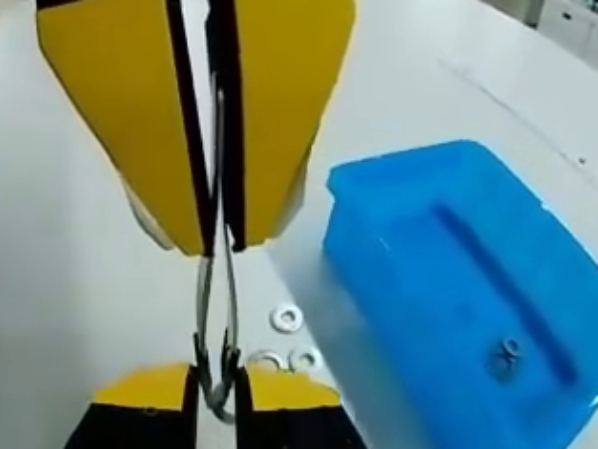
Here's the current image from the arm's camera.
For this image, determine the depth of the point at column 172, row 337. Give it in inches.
7.0 in
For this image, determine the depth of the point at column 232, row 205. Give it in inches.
2.9 in
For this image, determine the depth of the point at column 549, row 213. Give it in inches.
8.0 in
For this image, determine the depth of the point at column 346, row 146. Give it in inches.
12.1 in
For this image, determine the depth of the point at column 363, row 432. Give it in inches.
6.4 in
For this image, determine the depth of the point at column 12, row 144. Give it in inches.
9.8 in
